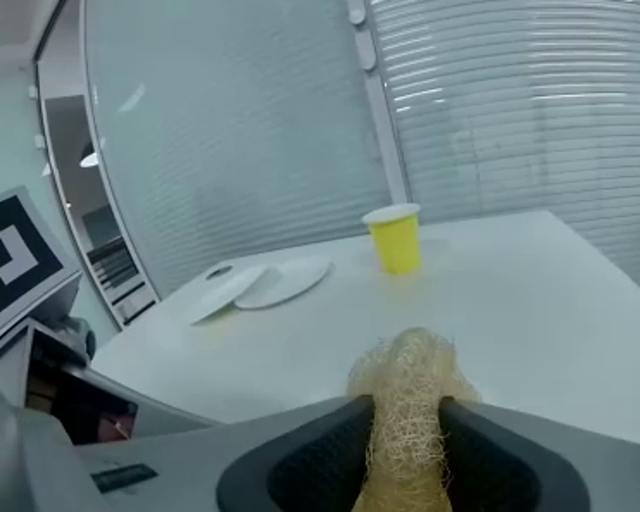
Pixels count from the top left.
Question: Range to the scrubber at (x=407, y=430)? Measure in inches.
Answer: 3.2 in

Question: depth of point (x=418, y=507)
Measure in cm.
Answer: 7.1 cm

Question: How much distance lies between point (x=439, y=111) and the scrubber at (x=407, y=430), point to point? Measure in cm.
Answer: 50.6 cm

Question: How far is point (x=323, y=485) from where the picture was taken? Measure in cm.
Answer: 6.7 cm

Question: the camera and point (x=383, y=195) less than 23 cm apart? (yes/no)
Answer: no

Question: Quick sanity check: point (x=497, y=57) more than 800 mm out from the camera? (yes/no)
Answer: no

